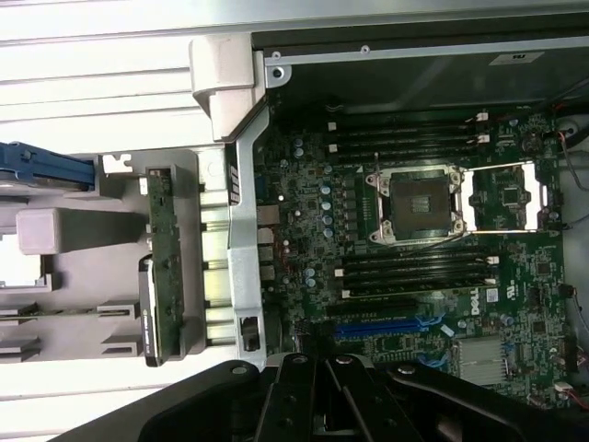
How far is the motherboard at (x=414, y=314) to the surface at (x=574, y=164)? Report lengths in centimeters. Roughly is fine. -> 23cm
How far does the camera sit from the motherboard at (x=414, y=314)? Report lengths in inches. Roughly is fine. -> 14in
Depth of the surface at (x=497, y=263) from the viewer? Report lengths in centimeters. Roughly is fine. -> 35cm
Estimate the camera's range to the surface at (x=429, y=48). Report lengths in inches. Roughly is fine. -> 8in
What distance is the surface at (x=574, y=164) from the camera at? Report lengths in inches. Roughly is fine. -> 15in
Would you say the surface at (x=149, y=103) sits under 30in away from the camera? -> yes
